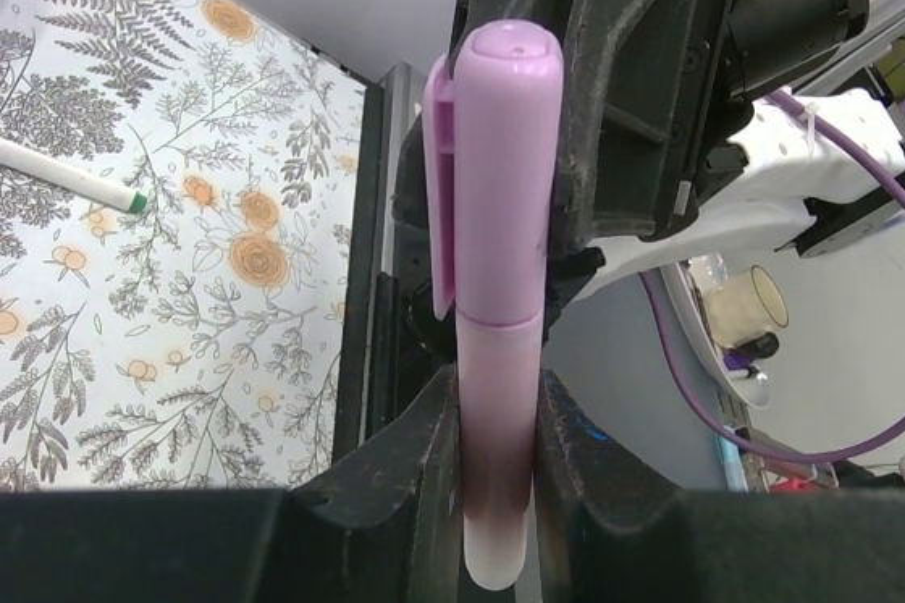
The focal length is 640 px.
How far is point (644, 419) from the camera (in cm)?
65.2
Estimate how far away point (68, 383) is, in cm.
29.7
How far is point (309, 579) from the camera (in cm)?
3.7
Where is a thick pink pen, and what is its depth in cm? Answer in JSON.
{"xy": [493, 113], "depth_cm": 7.9}
